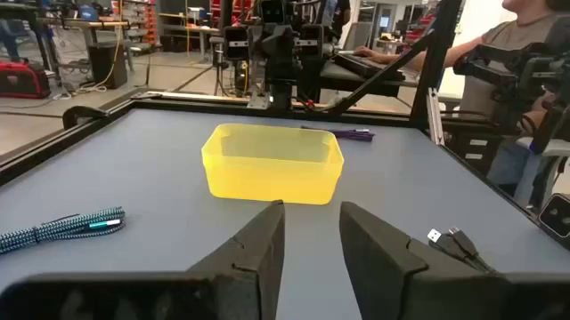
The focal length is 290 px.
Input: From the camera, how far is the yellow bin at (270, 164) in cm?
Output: about 38.3 centimeters
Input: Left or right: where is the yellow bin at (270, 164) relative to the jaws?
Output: left
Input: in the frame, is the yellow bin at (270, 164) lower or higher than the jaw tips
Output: higher
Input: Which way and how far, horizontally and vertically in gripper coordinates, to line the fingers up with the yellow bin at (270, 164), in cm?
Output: left by 3.4 centimeters, down by 7.7 centimeters
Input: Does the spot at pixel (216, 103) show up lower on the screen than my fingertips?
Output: no
